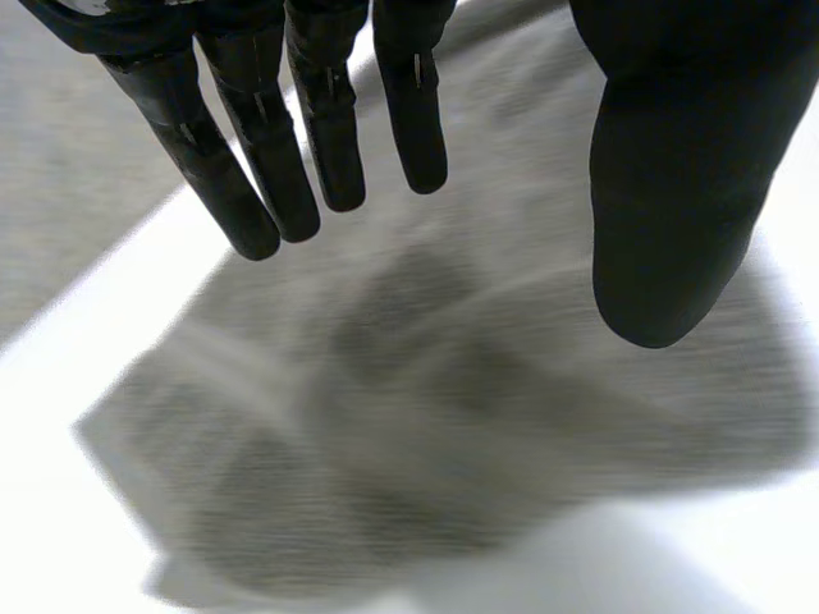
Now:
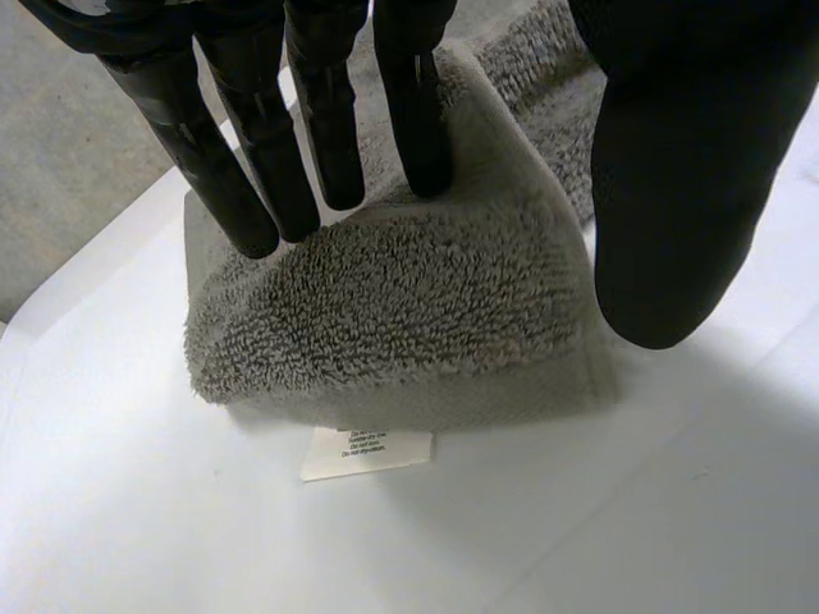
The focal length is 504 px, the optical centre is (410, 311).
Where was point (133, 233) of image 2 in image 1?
[15, 372]
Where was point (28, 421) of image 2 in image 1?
out of view
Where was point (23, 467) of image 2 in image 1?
out of view
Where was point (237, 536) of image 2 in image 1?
out of view
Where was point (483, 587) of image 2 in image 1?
out of view
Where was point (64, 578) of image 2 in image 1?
out of view
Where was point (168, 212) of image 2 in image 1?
[51, 352]
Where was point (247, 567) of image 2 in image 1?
out of view
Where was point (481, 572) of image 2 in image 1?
out of view
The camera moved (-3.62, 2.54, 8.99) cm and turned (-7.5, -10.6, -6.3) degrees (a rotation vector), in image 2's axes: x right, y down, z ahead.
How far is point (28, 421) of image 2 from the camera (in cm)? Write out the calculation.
Same point in image 1: out of view, so can't triangulate
Depth ≈ 30.1 cm
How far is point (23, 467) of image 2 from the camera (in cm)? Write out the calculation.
Same point in image 1: out of view, so can't triangulate
Depth ≈ 26.6 cm
